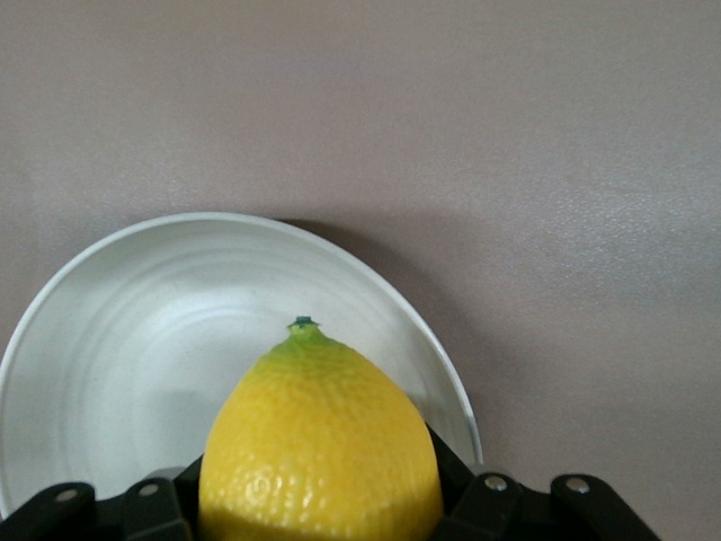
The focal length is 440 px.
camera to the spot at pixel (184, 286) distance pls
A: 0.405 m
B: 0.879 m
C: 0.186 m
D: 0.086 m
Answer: C
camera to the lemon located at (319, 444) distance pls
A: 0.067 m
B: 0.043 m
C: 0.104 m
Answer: C
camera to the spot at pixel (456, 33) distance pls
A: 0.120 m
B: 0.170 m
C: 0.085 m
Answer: B
